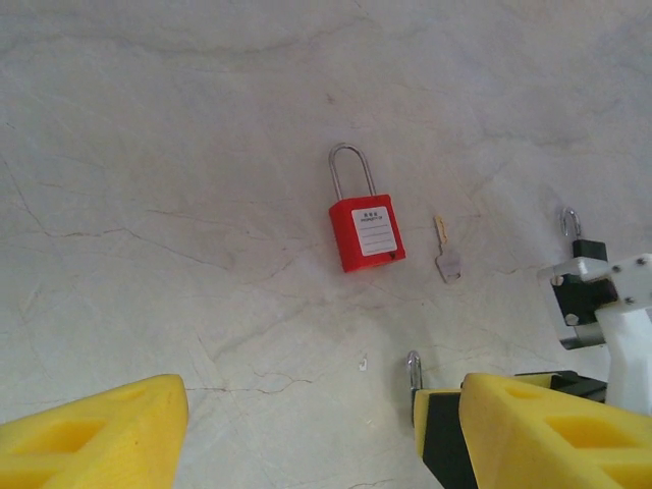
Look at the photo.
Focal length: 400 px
Question: Which object lies further away from the lens, the spot at (474,56) or the spot at (239,77)?
Answer: spot at (474,56)

Question: Depth check: which is nearer the camera, the spot at (337,337) or the spot at (458,183)?
Answer: spot at (337,337)

Question: Does the spot at (74,253) lie farther from the camera than the spot at (523,467)?
Answer: Yes.

